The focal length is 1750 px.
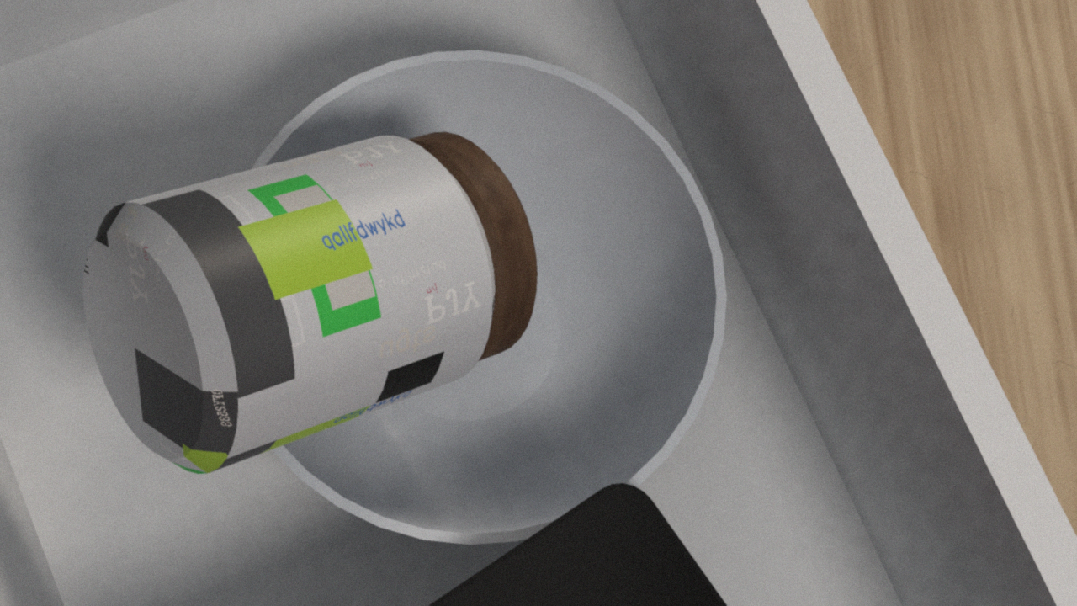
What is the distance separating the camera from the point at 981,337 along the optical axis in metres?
0.572

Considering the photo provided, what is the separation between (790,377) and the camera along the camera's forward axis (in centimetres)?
56.1

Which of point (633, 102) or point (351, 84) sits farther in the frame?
point (633, 102)

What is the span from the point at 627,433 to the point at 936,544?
9.5 centimetres

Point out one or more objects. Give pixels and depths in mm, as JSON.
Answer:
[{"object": "jar", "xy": [305, 293], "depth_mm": 429}]

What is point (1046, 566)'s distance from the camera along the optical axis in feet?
1.419

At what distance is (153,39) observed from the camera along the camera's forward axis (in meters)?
0.571

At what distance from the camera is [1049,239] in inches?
22.94

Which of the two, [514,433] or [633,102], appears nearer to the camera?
[514,433]

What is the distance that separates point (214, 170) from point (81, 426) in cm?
9.1

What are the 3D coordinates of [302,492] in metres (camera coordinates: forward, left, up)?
(0.538, 0.072, -0.058)

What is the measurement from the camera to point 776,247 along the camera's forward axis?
1.728ft

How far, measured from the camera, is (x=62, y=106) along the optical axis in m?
0.563

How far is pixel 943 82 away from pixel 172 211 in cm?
28.6

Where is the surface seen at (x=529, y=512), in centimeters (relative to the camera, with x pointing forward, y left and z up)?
(50.8, 0.3, -6.1)

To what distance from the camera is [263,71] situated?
571mm

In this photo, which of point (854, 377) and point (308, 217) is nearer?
point (308, 217)

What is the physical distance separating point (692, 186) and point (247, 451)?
0.520ft
